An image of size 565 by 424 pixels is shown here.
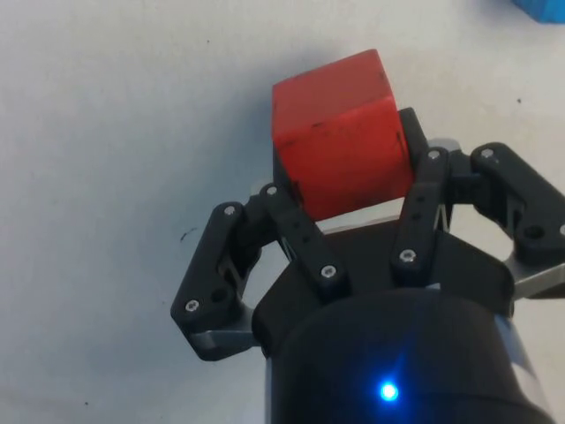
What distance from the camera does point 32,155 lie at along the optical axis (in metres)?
0.322

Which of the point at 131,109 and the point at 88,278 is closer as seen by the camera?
the point at 131,109

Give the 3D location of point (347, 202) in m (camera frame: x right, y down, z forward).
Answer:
(0.025, -0.007, 0.210)

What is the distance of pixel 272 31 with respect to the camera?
0.278 m

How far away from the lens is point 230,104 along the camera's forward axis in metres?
0.303

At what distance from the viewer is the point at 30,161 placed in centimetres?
32.4

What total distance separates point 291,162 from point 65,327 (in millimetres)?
292

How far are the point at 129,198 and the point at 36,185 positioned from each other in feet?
0.183

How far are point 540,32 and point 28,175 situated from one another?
0.301 m

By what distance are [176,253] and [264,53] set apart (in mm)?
153

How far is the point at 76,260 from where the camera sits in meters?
0.372

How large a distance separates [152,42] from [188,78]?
0.025 m

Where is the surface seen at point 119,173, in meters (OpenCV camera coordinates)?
(-0.101, -0.029, 0.330)

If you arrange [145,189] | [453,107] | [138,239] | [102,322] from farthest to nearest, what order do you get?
[102,322], [138,239], [145,189], [453,107]

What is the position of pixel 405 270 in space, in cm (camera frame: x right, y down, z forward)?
(3.0, 1.2, 13.1)

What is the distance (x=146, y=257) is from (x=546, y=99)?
10.51 inches

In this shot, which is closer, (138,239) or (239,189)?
(239,189)

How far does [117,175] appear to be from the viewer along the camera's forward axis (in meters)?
0.331

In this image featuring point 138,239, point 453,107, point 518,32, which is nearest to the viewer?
point 518,32

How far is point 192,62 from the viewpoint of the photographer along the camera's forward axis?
0.288 metres

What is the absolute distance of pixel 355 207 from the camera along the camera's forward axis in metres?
0.211

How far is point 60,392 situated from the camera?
1.511ft

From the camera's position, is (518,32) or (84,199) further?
(84,199)
